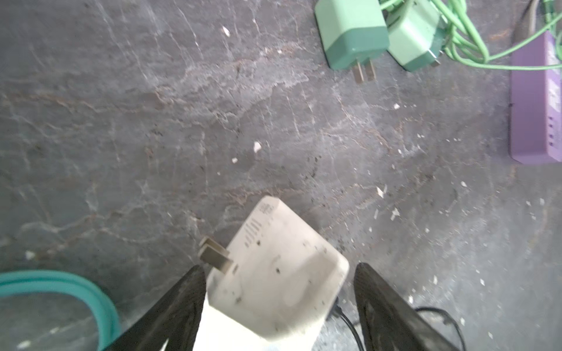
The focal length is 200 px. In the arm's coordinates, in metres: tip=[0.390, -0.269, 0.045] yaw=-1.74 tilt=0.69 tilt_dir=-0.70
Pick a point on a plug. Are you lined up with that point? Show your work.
Plug: pixel (273, 273)
Spot straight below the gripper: (279, 280)
Gap right in the image ≈ -0.003 m
Gap up in the image ≈ 0.004 m
Image right, in the arm's axes = (cos(yaw), sin(yaw)) = (cos(-1.74), sin(-1.74)) = (-0.168, -0.986)
Image up, in the arm's axes = (-sin(yaw), cos(yaw)) = (0.986, -0.168)
Move = gap right × image right + gap up × image up = -0.003 × (-0.168, -0.986) + 0.004 × (0.986, -0.168) = (0.004, 0.002) m
Target = tip + move = (0.390, -0.269) + (0.004, 0.002) = (0.394, -0.267) m
Distance to move = √(0.004² + 0.002²) = 0.004 m
Lined up (within 0.02 m)? 0.004 < 0.02, so yes
